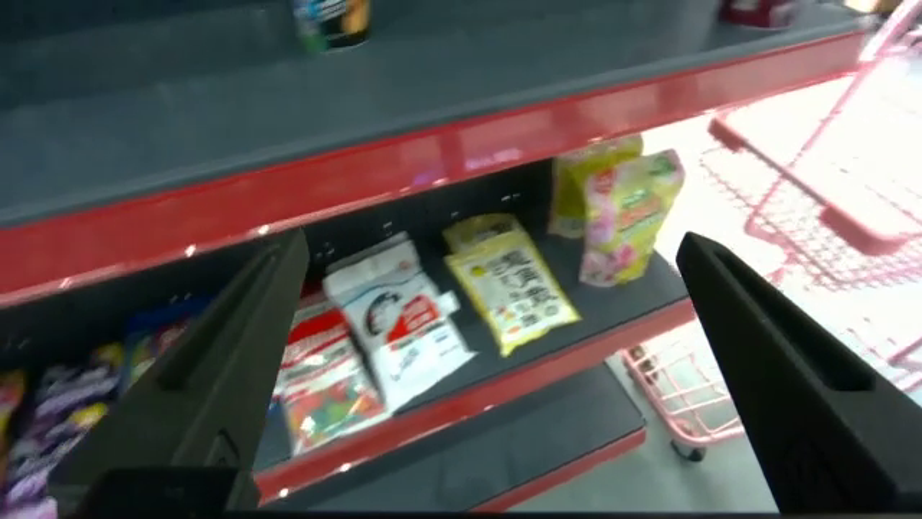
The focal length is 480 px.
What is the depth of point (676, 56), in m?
0.381
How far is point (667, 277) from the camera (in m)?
0.777
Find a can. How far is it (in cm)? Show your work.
Location: (332, 29)
Opposite edges: (296, 26), (368, 26)
Size in pixels = 368 - 296 = 72 px
True size: about 6.1 cm
Depth = focal length * true size / size in pixels = 480 * 6.1 / 72 = 40.7 cm
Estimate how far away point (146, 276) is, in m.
0.662
